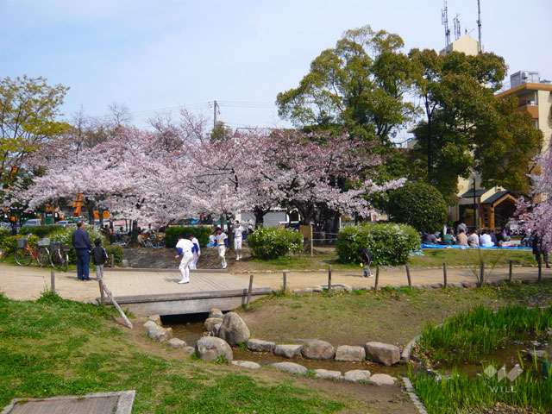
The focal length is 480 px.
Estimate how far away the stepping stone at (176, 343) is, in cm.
963.3
